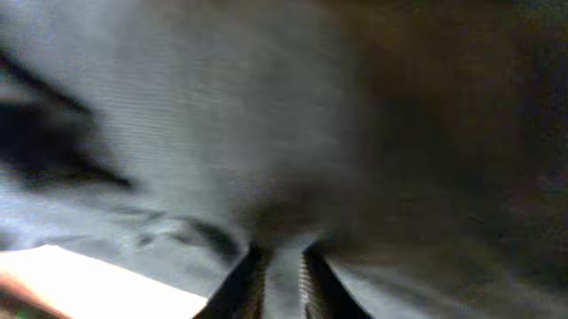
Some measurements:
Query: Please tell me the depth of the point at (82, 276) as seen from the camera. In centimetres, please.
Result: Relative to the camera, the point at (82, 276) sits at a depth of 22.4 cm.
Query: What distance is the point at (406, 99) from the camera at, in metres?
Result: From the lens, the point at (406, 99) is about 0.067 m away.
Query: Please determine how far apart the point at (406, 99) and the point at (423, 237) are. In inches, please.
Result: Measured in 3D, the distance from the point at (406, 99) to the point at (423, 237) is 1.8 in.
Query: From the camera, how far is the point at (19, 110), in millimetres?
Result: The distance between the lens and the point at (19, 110) is 110 mm.
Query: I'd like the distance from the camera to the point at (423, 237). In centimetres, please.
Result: The depth of the point at (423, 237) is 8.7 cm.
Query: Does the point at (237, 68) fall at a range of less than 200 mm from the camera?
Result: yep
